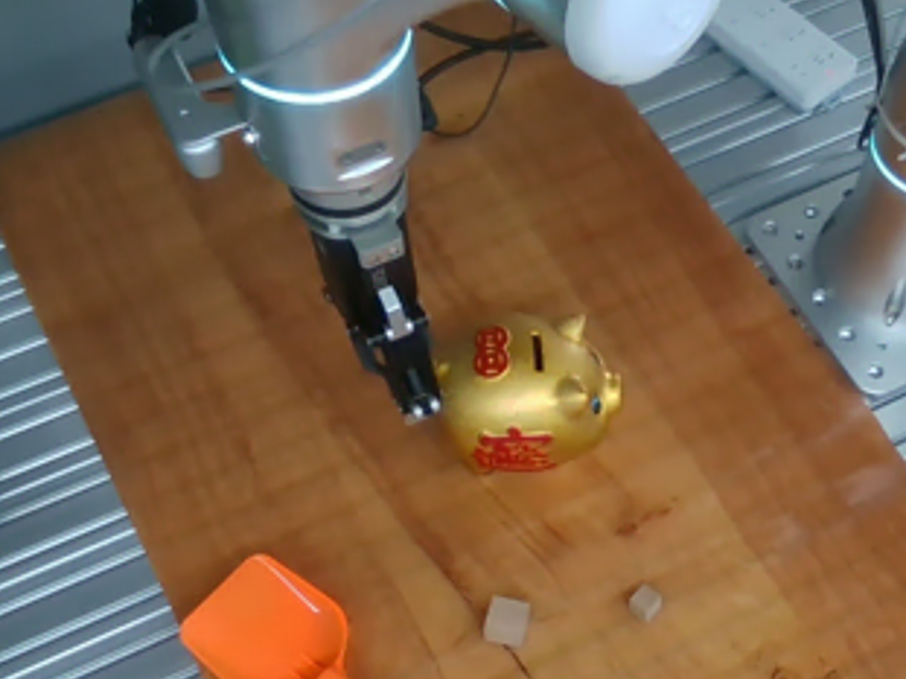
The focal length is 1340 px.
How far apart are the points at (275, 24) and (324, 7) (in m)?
0.026
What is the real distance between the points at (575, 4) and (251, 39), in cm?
16.1
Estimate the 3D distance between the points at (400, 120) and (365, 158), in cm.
2.8
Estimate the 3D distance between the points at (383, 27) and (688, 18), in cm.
15.3
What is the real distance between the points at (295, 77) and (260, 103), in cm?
3.6
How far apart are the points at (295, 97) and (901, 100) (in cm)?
52.6
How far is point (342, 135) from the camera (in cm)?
71.0
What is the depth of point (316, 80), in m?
0.673
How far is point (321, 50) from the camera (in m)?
0.658
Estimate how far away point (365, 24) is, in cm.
65.9
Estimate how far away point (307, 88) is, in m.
0.677
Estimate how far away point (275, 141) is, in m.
0.718
